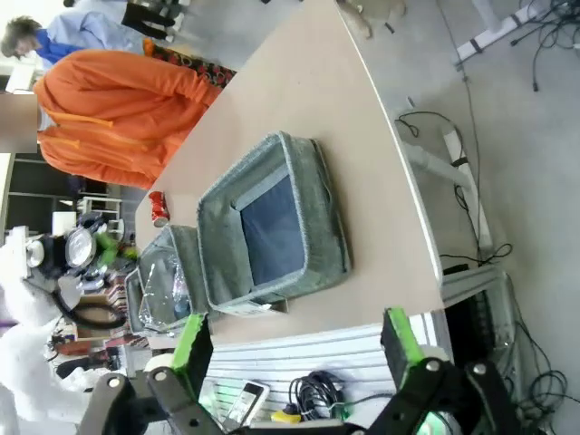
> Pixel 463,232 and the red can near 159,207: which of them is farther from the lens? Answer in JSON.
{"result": "pixel 463,232"}
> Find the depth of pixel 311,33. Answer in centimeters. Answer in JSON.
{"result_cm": 52.7}
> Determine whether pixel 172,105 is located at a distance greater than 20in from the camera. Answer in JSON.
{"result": true}
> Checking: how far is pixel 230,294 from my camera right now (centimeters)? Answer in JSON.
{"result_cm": 60.9}
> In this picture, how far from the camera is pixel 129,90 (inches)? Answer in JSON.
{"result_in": 37.1}
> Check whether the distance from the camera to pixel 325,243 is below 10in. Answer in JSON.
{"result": false}
